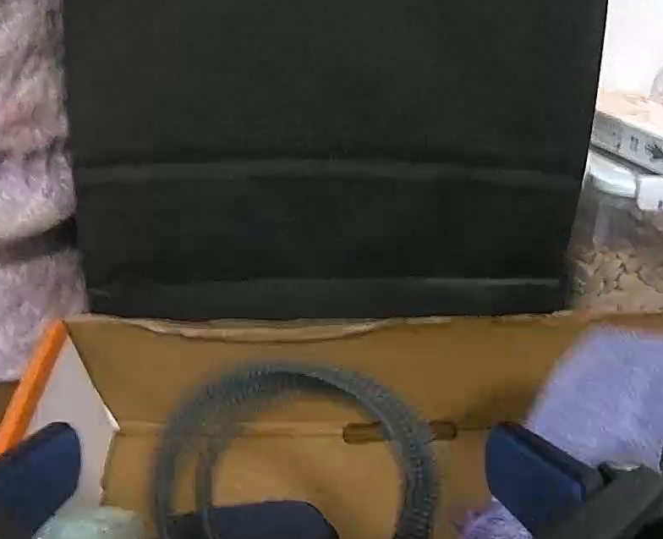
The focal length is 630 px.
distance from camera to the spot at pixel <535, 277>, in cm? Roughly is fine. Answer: 33 cm.
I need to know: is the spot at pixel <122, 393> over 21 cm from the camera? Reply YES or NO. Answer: YES.
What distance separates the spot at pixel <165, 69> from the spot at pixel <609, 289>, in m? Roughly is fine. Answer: 0.27 m.
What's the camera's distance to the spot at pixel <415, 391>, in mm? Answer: 303 mm.
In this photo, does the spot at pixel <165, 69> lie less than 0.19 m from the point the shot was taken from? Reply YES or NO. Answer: NO.
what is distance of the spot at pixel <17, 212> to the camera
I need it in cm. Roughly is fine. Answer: 27 cm.
